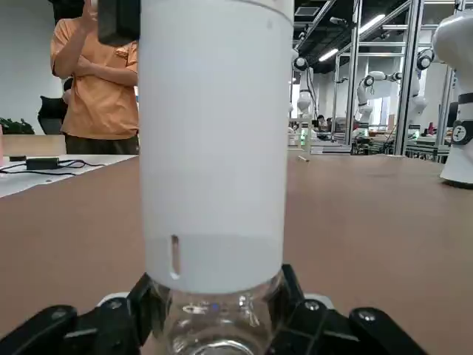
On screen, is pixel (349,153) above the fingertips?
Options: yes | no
yes
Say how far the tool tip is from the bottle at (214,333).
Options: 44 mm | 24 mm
44 mm
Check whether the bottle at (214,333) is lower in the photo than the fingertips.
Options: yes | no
yes
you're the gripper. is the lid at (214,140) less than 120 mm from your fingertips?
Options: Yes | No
Yes
